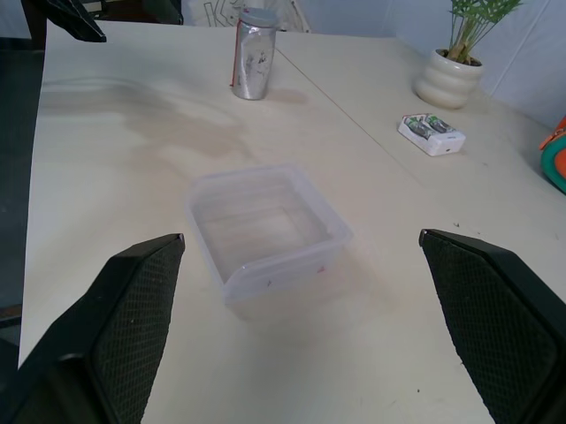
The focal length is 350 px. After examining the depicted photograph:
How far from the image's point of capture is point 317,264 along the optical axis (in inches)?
11.49

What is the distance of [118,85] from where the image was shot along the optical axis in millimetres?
486

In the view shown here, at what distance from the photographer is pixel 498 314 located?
0.069m

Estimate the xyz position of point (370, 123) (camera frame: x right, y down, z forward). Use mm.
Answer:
(143, -136, 545)

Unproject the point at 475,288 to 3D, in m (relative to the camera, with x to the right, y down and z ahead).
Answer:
(0.044, 0.017, 0.077)

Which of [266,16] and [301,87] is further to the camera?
[301,87]

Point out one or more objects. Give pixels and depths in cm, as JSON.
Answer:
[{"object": "box", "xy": [265, 231], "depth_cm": 32.3}, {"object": "jar", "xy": [252, 56], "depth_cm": 47.5}, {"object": "packet", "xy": [431, 134], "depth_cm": 50.8}, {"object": "plant pot", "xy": [447, 78], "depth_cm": 61.1}]

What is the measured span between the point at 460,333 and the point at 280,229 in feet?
0.817

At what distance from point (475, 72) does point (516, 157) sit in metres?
0.171

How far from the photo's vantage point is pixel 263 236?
319 millimetres

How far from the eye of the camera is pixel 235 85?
1.686 ft

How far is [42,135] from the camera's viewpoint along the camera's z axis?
0.378 metres

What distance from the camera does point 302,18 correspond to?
4.207ft

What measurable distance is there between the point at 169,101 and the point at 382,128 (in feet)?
1.040

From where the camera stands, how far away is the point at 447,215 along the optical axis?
39.6cm

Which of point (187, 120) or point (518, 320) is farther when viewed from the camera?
point (187, 120)

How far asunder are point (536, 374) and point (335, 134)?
46.0 centimetres

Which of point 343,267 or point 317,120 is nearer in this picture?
point 343,267
